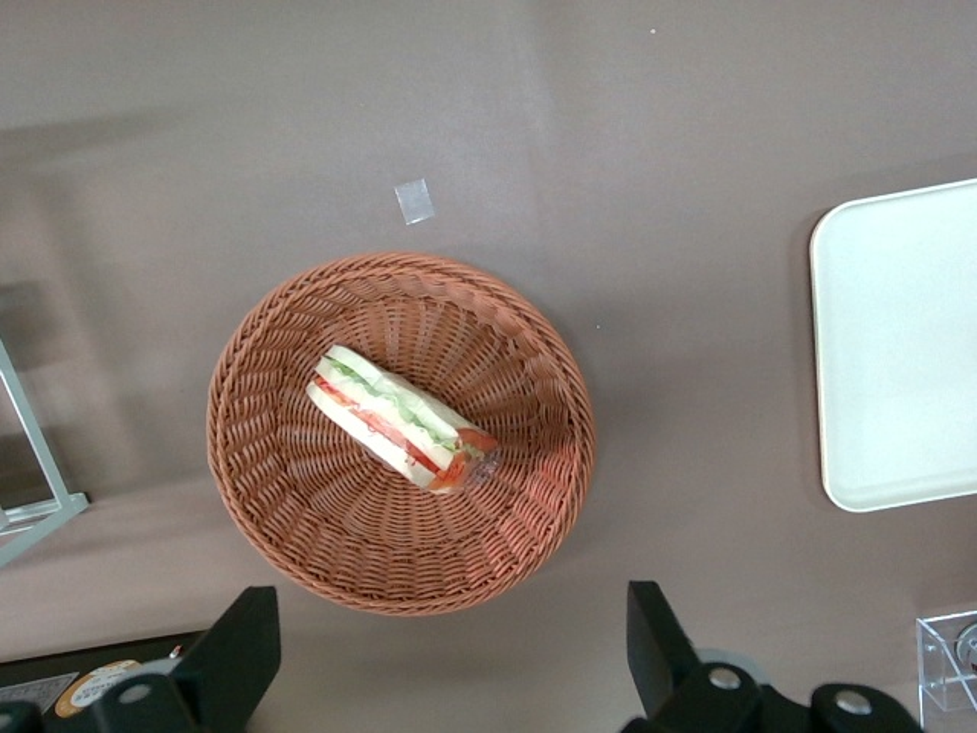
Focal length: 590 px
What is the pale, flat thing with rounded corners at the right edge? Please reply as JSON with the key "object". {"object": "tray"}
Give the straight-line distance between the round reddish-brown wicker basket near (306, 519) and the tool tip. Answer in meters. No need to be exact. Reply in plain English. Distance from the fingertips to the round reddish-brown wicker basket near (306, 519): 0.38 m.
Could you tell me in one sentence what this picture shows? A sandwich lies in a round wicker basket on a grey surface, with a pale tray to the right and black gripper parts along the bottom edge.
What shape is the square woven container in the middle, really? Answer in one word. Round
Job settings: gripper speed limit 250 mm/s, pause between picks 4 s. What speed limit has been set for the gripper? 250 mm/s
